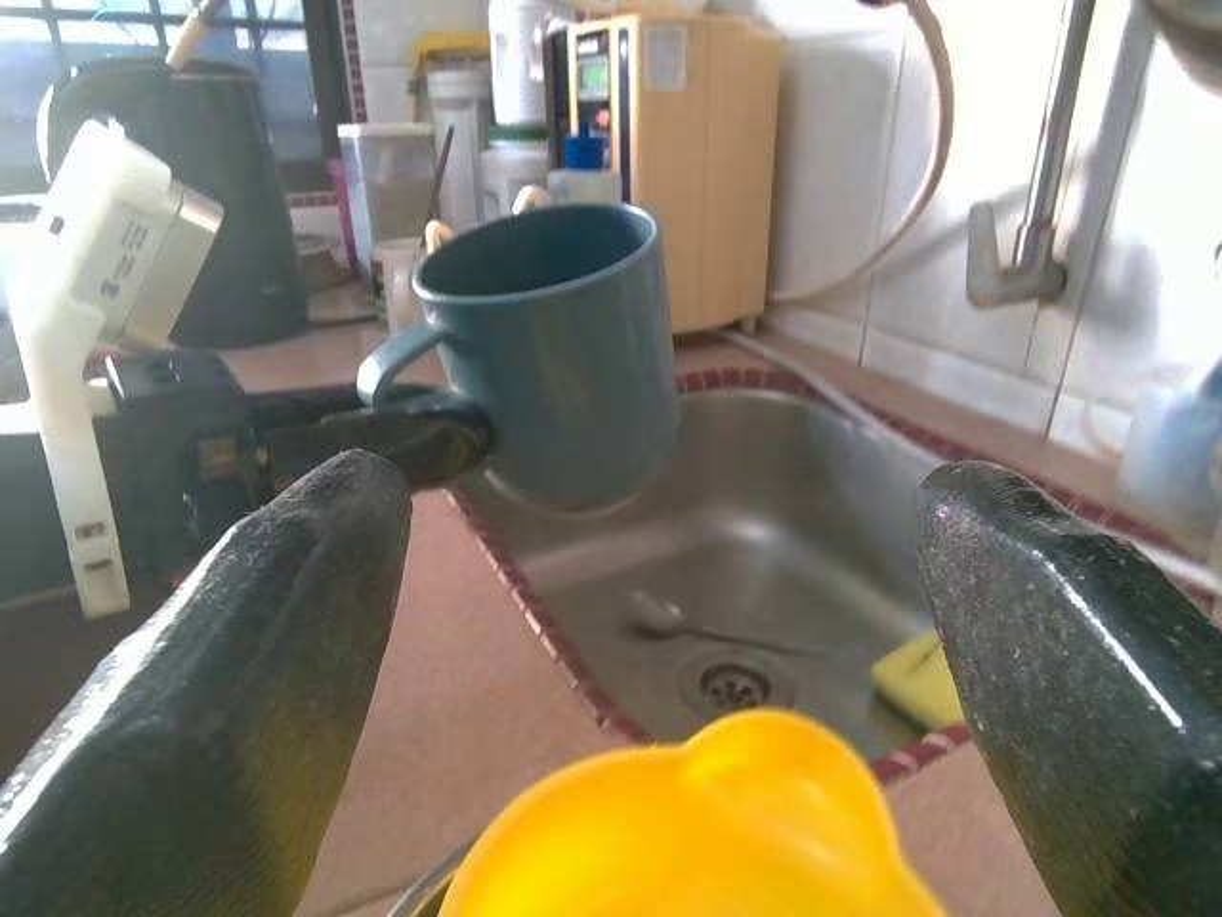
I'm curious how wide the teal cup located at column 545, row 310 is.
It's about 10.1 centimeters across.

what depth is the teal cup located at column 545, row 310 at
About 22.5 centimeters from the camera.

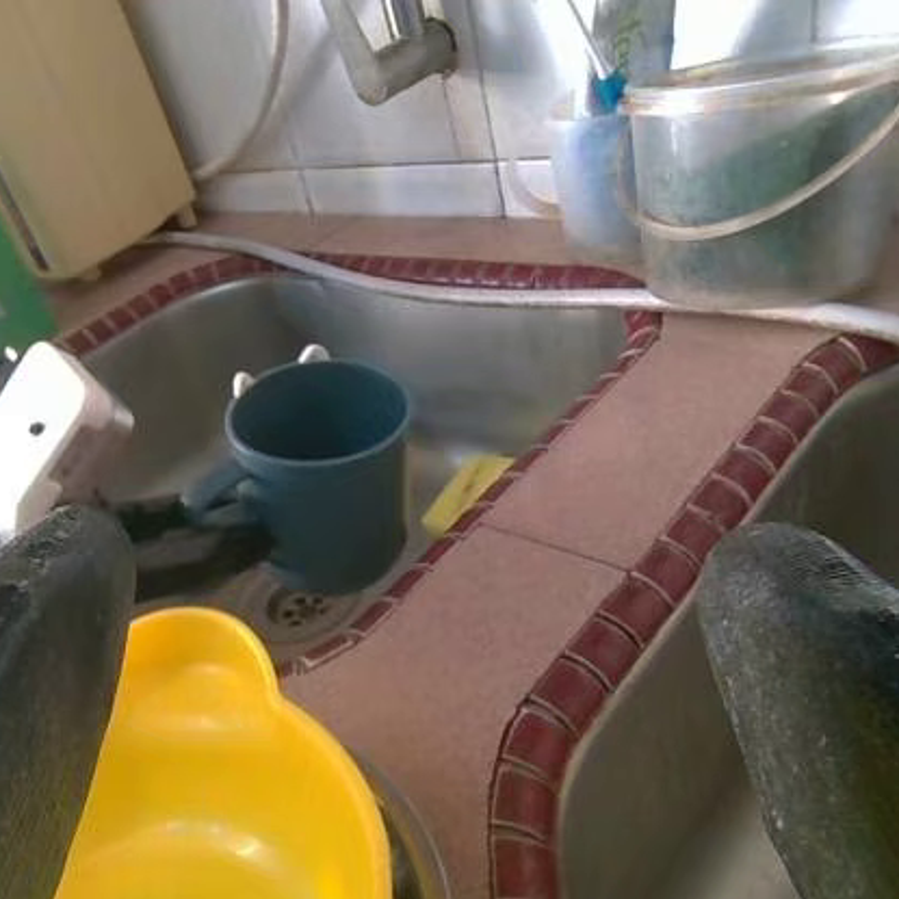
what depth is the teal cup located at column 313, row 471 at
About 36.2 centimeters from the camera.

